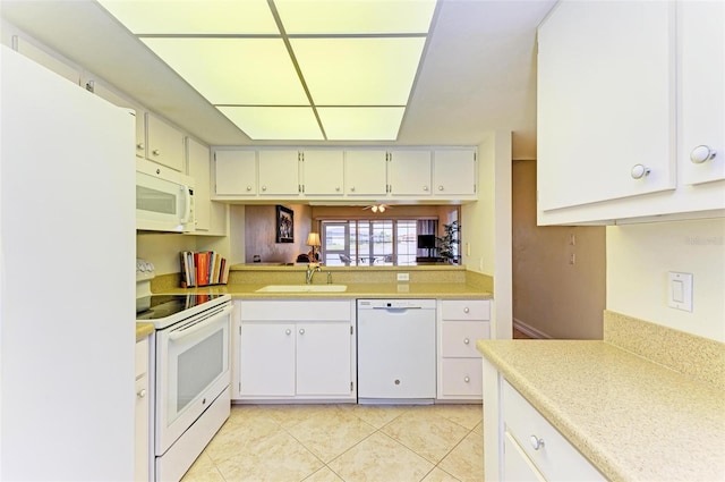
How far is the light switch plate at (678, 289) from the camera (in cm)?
91.6
